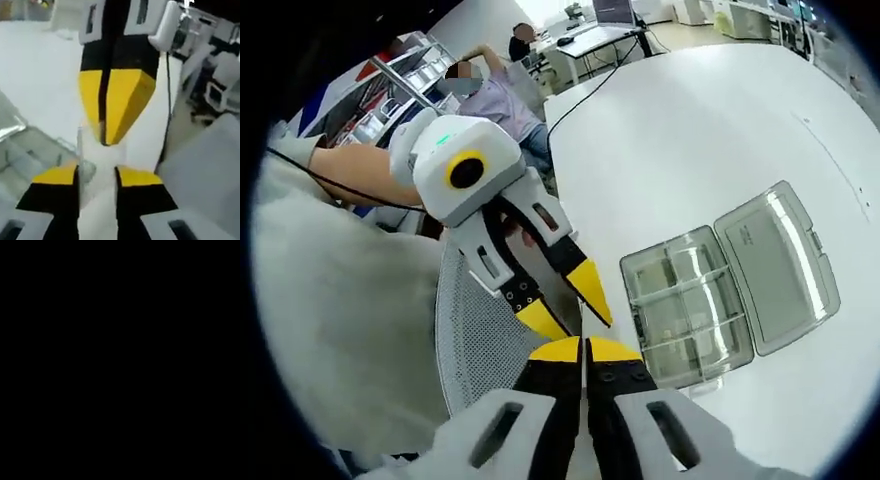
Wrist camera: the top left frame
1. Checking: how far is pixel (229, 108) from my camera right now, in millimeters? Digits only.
2272
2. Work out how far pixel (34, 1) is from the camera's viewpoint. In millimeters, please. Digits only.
1122
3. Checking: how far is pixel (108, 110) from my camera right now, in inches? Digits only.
4.4
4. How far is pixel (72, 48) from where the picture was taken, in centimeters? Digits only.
86.1
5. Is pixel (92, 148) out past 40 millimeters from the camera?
yes
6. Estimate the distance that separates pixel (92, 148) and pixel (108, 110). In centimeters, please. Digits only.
2.4
